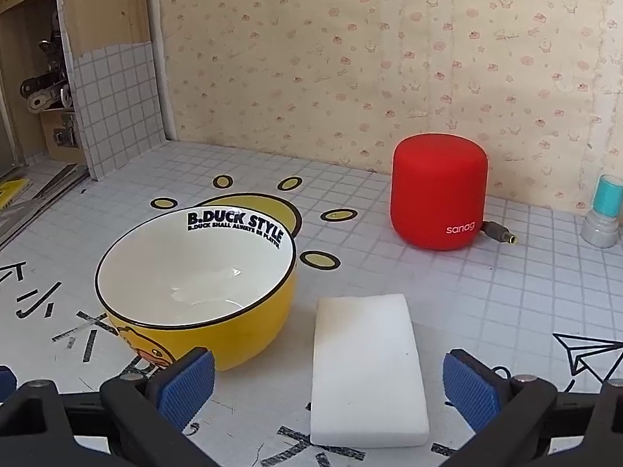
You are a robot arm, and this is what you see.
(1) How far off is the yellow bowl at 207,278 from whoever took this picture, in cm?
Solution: 27.4 centimetres.
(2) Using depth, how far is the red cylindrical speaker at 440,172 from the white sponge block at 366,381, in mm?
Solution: 165 millimetres.
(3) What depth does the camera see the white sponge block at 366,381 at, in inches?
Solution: 8.6 inches.
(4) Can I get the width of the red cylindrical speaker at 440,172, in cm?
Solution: 7.5 centimetres.
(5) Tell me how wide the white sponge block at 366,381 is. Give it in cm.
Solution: 5.8 centimetres.
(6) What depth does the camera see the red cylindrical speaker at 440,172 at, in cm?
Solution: 30.5 centimetres.
